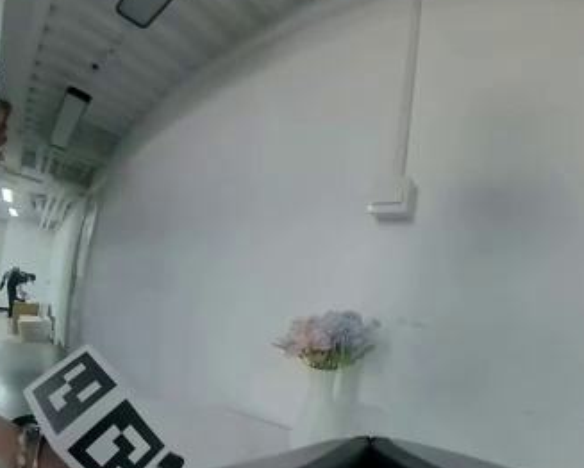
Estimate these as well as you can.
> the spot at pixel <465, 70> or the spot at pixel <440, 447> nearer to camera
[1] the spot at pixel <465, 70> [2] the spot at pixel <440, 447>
[2]
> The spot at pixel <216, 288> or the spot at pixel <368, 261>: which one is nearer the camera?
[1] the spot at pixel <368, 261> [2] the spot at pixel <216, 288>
[1]
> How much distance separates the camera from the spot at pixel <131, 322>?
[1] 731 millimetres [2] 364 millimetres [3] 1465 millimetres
[3]
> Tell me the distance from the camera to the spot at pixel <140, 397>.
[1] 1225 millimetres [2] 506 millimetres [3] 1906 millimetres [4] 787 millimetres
[1]
